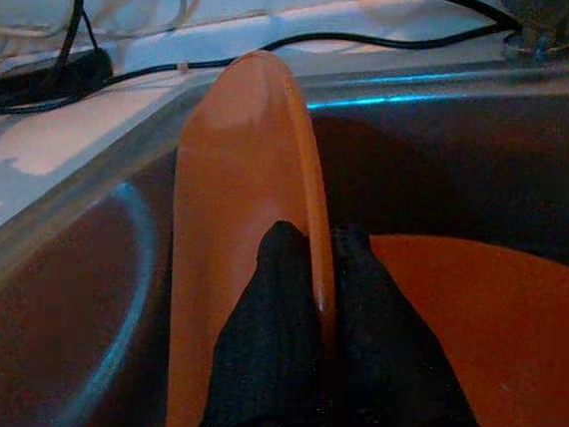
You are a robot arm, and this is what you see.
what depth is the spot at 65,94 at Answer: Approx. 40.4 centimetres
Has the spot at 14,148 got more than 20 centimetres of space between it and the camera? Answer yes or no. Answer: Yes
If I drew a straight line from the spot at 326,98 to the spot at 322,275, how long would it be? Answer: Approx. 21.0 centimetres
What's the range from the camera to the spot at 322,275? Answer: Approx. 7.1 centimetres
